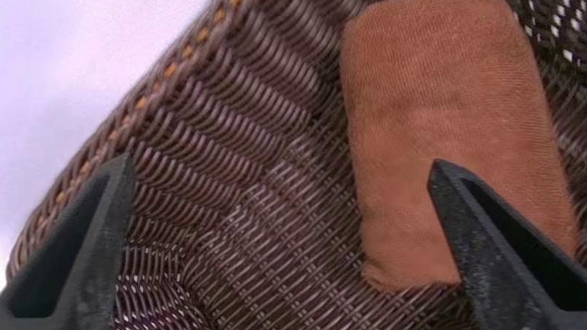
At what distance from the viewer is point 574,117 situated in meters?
0.243

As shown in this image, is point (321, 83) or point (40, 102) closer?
point (40, 102)

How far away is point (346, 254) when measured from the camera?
264 millimetres

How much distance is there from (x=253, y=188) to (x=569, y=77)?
0.173 metres

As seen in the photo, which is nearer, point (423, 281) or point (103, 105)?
point (423, 281)

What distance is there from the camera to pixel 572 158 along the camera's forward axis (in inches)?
9.43

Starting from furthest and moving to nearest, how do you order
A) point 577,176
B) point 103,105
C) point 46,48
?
point 577,176 → point 103,105 → point 46,48

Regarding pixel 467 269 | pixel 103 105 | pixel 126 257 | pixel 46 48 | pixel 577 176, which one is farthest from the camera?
pixel 126 257

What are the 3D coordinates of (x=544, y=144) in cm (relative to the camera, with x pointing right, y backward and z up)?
(9.6, -19.3, 0.7)

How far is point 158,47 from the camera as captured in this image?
0.210 metres

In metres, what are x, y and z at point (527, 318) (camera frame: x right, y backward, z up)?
(0.040, -0.083, -0.026)

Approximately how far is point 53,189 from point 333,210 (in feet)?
0.489

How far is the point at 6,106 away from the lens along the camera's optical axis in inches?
7.13

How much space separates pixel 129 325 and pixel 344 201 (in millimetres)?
136

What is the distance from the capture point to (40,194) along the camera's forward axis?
223mm

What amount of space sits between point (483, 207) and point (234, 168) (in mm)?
179

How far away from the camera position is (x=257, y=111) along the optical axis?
25.4 cm

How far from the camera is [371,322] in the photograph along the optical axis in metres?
0.251

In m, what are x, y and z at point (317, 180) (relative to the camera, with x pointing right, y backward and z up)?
(0.013, -0.277, -0.009)

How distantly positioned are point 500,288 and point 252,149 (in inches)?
7.53

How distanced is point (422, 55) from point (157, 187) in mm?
143

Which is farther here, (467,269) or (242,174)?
(242,174)

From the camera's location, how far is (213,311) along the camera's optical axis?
278 millimetres
